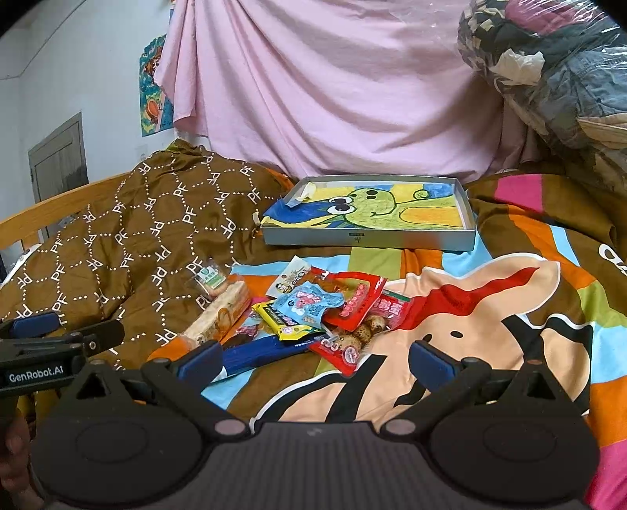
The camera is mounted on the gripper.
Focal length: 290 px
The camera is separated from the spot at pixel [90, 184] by 0.518 m.
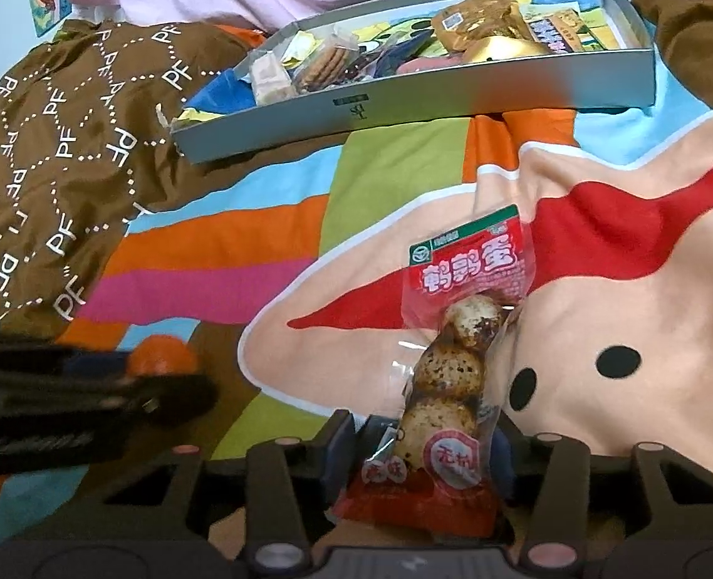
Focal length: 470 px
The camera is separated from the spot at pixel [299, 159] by 0.296 m.
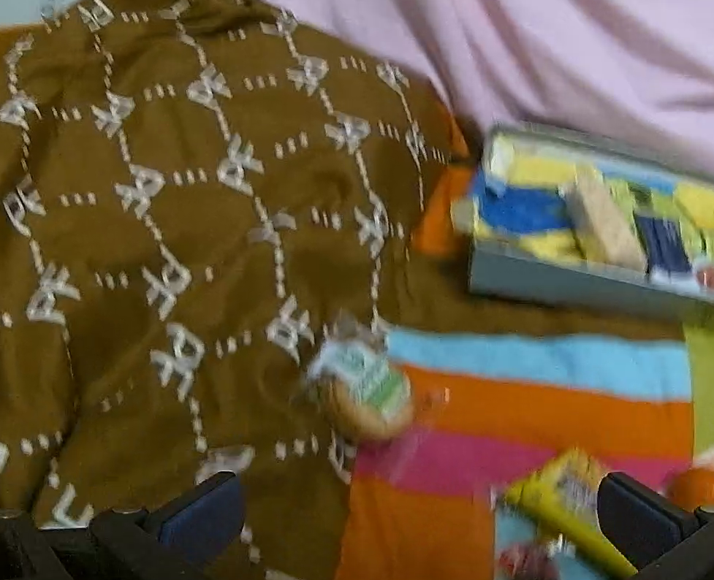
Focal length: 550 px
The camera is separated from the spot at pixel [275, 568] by 0.191 m.
